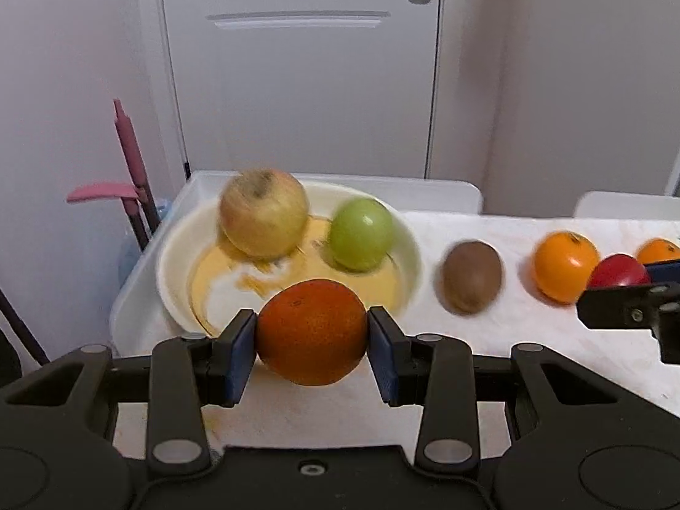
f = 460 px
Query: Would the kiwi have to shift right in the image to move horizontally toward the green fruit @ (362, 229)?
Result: no
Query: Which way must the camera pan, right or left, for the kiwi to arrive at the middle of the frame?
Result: right
